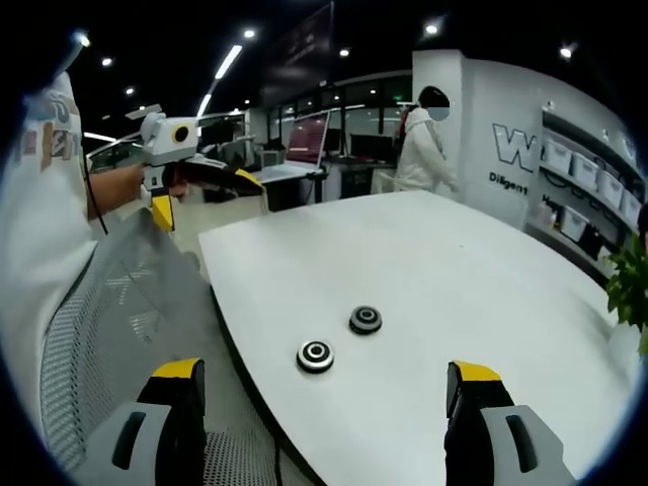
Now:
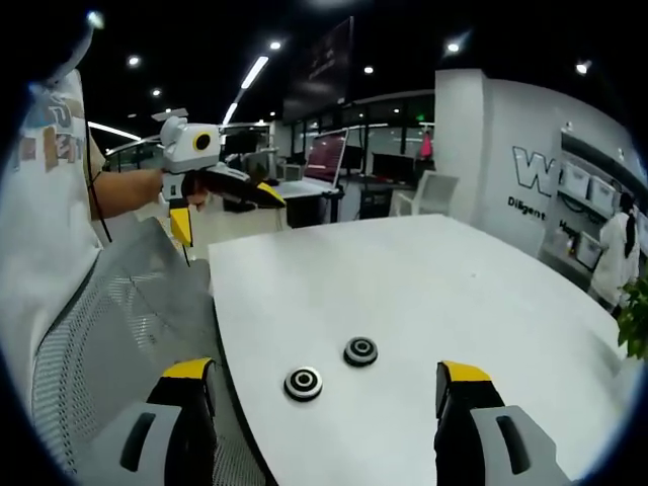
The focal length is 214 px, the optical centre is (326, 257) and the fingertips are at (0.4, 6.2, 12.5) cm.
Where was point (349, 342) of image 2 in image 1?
[354, 311]
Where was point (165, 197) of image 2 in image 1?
[147, 188]
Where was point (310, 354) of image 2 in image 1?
[315, 326]
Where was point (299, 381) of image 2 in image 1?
[311, 352]
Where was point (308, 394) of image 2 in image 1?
[321, 365]
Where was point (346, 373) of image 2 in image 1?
[353, 341]
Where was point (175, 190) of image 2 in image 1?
[156, 181]
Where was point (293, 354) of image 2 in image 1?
[299, 328]
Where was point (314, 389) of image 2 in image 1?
[326, 360]
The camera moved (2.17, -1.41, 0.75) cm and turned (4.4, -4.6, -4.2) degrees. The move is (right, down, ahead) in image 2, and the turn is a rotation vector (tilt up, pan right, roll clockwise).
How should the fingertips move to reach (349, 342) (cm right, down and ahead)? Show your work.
In image 1: (354, 311)
Lens distortion: too large to triangulate
Estimated depth ≈ 26.6 cm
Right of the camera ≈ 3.1 cm
Down from the camera ≈ 11.3 cm
Offset = (right, down, depth) − fingertips = (3.1, 11.3, 26.6) − (0.4, 6.2, 12.5) = (2.7, 5.1, 14.1) cm
Between the fingers? no
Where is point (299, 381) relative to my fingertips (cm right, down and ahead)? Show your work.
In image 1: (311, 352)
Lens distortion: too large to triangulate
Estimated depth ≈ 20.8 cm
Right of the camera ≈ -3.0 cm
Down from the camera ≈ 13.8 cm
Offset = (right, down, depth) − fingertips = (-3.0, 13.8, 20.8) − (0.4, 6.2, 12.5) = (-3.4, 7.6, 8.3) cm
Between the fingers? no
